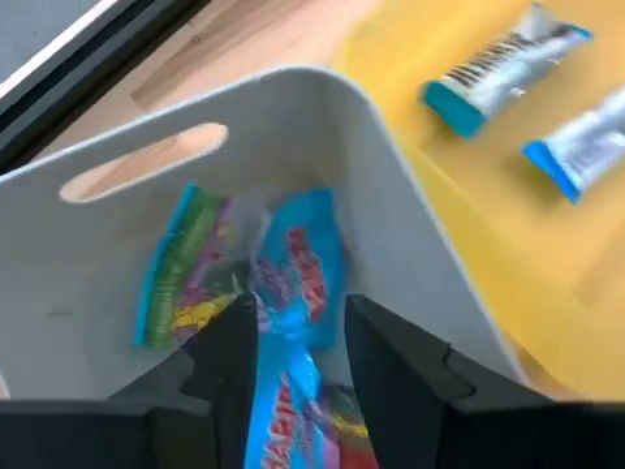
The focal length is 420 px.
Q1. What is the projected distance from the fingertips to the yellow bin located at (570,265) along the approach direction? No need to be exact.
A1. 3 inches

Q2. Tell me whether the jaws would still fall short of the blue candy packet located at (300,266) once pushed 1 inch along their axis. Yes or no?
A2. yes

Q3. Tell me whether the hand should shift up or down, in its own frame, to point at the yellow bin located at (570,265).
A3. down

